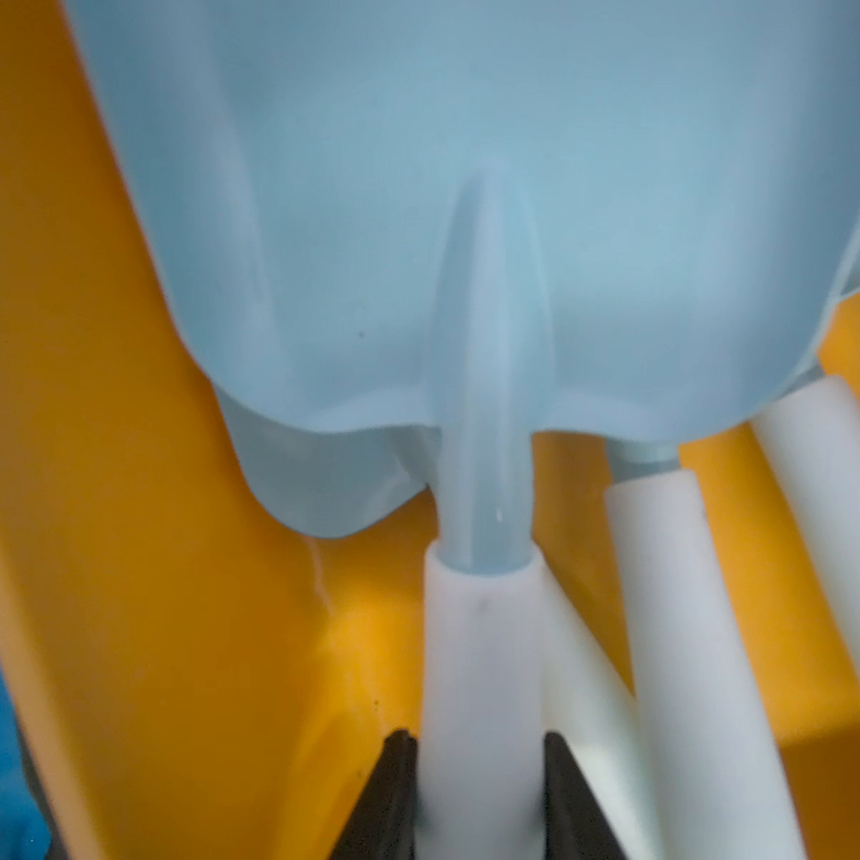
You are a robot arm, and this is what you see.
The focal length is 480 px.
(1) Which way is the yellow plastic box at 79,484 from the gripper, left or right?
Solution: left
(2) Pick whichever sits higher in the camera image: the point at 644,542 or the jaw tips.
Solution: the point at 644,542
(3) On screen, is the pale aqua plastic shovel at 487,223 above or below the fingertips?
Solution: above
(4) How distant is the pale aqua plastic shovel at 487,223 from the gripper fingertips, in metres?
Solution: 0.086
